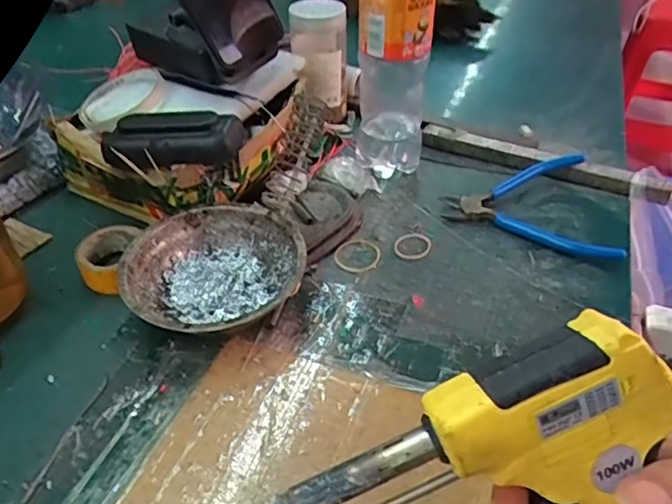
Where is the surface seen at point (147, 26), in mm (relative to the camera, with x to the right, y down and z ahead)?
(-180, -216, 546)

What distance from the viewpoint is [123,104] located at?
0.526m

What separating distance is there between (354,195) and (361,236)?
5.4 centimetres

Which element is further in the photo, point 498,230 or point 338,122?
point 338,122

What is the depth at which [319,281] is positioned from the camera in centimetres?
44.1

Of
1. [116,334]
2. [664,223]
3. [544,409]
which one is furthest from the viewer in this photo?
[664,223]

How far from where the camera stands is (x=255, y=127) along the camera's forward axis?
52.8 cm

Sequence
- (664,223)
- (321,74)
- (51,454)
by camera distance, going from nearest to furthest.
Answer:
(51,454) < (664,223) < (321,74)

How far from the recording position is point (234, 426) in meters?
0.340

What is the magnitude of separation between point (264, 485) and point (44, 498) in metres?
0.120

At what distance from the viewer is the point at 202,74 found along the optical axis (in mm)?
519

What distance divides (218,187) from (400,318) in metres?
0.188

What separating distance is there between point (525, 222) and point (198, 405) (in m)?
0.308

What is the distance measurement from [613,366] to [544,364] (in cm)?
2.4

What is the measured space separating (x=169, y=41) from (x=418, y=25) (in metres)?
0.232

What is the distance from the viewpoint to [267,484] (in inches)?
12.25

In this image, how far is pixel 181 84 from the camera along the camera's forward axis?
525mm

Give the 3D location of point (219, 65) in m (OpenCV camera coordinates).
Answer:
(-0.100, -0.161, 0.493)

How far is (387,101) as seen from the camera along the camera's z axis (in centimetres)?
50.8

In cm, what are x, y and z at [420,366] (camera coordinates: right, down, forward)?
(5.6, 7.6, 37.9)

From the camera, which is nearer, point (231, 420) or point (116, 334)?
point (231, 420)

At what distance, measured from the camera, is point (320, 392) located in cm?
35.9

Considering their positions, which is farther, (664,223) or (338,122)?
(338,122)
